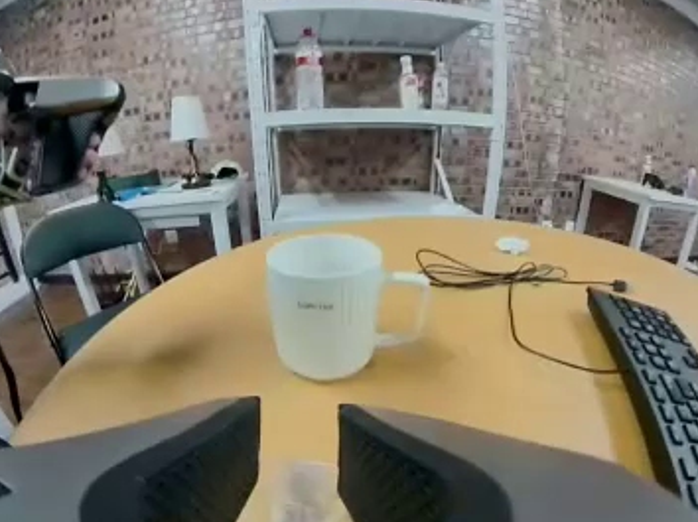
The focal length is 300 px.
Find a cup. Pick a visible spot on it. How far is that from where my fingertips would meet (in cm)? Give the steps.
Where the fingertips would meet: at (289, 400), depth ≈ 10.7 cm
Cup: at (324, 306), depth ≈ 19.8 cm
Ahead = object depth − fingertip depth = 19.8 − 10.7 = 9.1 cm
Right of the fingertips ≈ 1.8 cm
Down from the fingertips ≈ -2.2 cm
Distance = √(ahead² + right² + down²) = √(9.1² + 1.8² + (-2.2)²) = 9.5 cm
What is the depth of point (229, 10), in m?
1.348
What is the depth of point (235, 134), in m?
1.630
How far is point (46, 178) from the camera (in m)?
0.215
